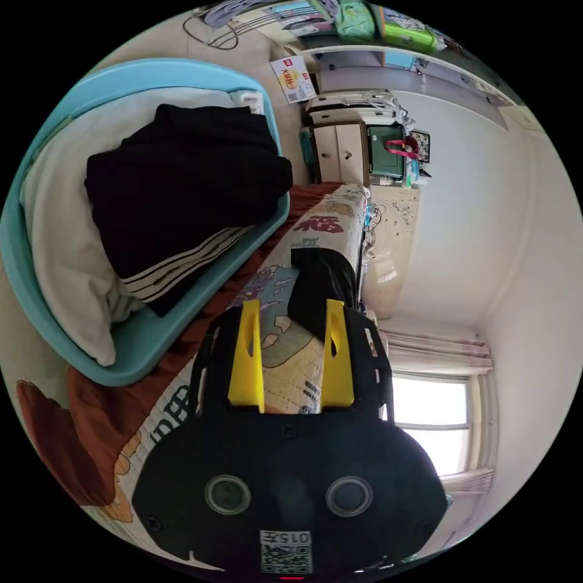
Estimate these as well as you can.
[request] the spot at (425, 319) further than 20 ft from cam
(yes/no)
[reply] No.
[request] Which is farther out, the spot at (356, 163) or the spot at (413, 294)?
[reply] The spot at (413, 294).
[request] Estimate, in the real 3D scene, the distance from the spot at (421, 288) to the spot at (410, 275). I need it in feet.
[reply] 1.5 ft.
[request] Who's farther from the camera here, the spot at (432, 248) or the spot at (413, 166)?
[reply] The spot at (432, 248).
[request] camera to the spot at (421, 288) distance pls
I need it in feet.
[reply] 10.5 ft.
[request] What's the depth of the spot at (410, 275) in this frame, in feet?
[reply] 10.2 ft.
